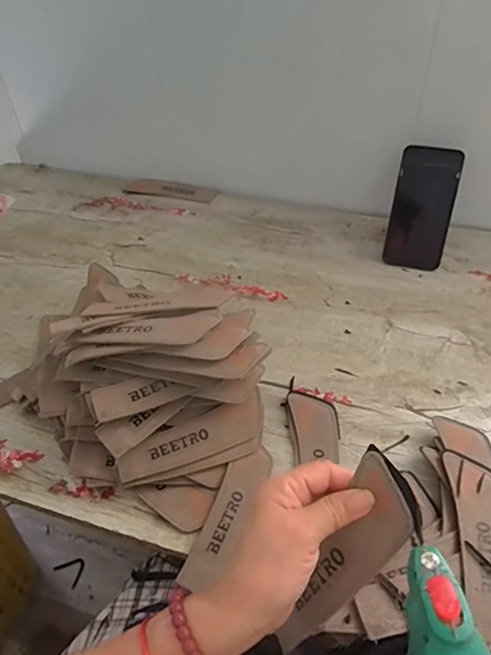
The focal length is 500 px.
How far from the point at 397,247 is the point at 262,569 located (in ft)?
1.90

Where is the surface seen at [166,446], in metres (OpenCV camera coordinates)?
(-0.081, 0.122, 0.516)

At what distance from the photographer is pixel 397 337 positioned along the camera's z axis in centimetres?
66.1

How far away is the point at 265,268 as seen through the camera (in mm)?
766

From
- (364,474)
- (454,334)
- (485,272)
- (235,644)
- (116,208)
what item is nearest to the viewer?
(235,644)

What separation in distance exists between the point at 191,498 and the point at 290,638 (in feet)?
0.60

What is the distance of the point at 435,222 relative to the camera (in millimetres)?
736

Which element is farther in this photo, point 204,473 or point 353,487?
point 204,473

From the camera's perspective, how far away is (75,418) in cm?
52.5

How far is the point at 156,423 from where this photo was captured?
506 millimetres

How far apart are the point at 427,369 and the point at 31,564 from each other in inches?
33.26

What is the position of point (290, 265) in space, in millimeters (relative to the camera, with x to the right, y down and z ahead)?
(69, -95, 770)

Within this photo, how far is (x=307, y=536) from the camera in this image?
0.986 feet

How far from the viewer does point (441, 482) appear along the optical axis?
19.70 inches

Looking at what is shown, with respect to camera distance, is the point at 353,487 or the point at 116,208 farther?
the point at 116,208

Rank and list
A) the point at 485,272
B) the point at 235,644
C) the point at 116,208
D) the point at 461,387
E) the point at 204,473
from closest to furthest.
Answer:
the point at 235,644, the point at 204,473, the point at 461,387, the point at 485,272, the point at 116,208

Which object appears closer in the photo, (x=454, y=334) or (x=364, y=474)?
(x=364, y=474)

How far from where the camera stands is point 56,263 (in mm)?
787

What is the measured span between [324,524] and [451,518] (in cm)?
21.6

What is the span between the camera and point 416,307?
0.70 meters

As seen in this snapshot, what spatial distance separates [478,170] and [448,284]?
0.17 metres

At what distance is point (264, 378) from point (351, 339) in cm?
13.2

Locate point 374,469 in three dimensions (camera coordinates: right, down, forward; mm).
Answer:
(82, 91, 321)
